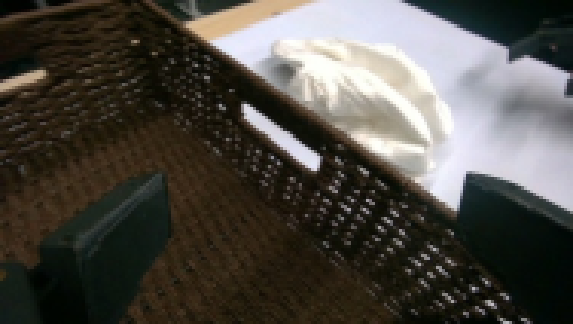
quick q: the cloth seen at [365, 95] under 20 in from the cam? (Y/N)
Y
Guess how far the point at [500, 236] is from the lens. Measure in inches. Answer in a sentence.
Along the camera's viewing axis, the point at [500, 236] is 2.9 in out.
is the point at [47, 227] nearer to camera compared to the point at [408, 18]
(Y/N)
Y
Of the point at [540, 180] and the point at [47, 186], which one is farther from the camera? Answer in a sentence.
Of the point at [47, 186] and the point at [540, 180], the camera is farther from the point at [540, 180].
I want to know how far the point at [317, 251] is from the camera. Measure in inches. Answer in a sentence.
Measured from the camera, the point at [317, 251] is 9.7 in away.
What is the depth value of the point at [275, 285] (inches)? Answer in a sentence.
The point at [275, 285] is at a depth of 8.9 in.
